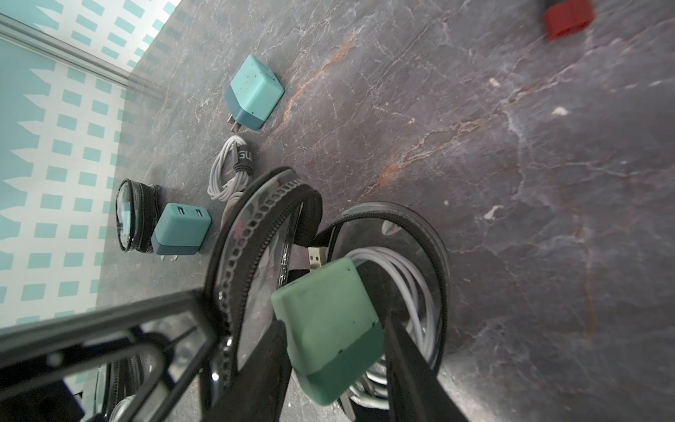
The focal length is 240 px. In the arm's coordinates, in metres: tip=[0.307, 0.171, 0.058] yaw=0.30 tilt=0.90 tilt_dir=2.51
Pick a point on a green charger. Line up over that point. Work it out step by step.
Green charger: pixel (321, 302)
Spot straight below the gripper: (341, 335)
Offset right in the image: about -0.008 m
Offset up in the image: about 0.012 m
Image right, in the arm's axes = (cos(yaw), sin(yaw)) = (cos(0.30), sin(0.30)) = (0.955, 0.296)
Image up, in the arm's axes = (-sin(yaw), cos(yaw)) = (-0.296, 0.955)
Move = offset right * image right + offset up * image up = -0.008 * (0.955, 0.296) + 0.012 * (-0.296, 0.955) = (-0.011, 0.009) m
Target = tip + move = (0.307, 0.171) + (-0.011, 0.009) = (0.296, 0.180) m
Distance to move = sqrt((-0.011)^2 + 0.009^2) = 0.014 m
Lined up already (within 0.02 m)? 0.014 < 0.02, so yes
